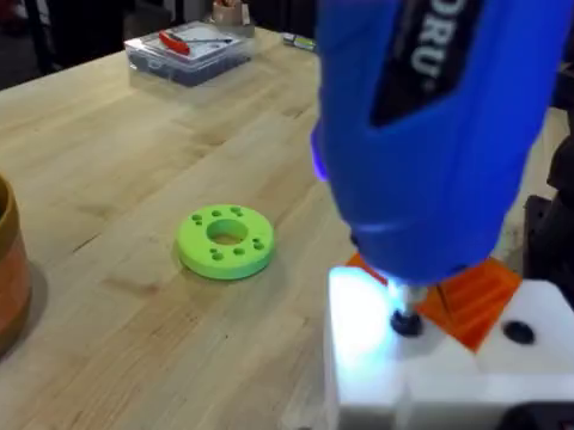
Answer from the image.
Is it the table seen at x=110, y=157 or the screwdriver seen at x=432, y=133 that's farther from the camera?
the table

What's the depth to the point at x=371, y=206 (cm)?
around 11.4 cm

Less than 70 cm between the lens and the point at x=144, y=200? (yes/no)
yes

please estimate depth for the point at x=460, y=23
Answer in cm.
around 8.5 cm

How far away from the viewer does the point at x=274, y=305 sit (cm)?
around 36.6 cm

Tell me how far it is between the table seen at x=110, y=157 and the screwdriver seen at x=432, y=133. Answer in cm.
around 48.7 cm

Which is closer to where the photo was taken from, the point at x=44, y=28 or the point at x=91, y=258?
the point at x=91, y=258

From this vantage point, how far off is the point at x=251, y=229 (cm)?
around 41.0 cm

